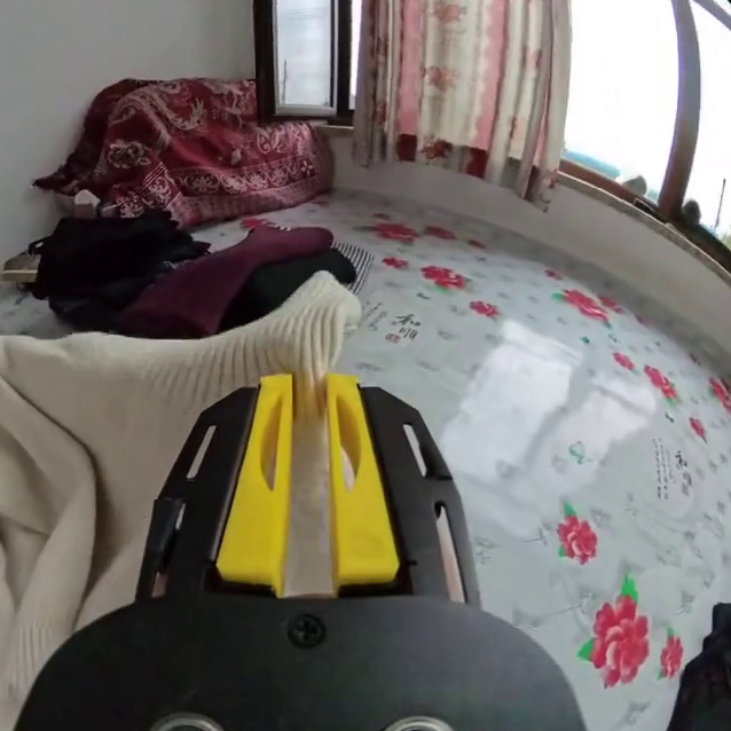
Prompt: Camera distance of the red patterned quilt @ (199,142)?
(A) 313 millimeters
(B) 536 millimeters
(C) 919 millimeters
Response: (C)

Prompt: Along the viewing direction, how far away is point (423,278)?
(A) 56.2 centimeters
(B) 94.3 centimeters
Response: (B)

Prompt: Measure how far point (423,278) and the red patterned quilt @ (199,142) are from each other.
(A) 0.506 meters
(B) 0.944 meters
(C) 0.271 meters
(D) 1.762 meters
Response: (B)

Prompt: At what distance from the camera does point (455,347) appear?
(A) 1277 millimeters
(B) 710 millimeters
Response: (B)

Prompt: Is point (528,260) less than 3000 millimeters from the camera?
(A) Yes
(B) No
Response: (A)

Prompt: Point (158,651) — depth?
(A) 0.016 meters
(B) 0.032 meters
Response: (B)

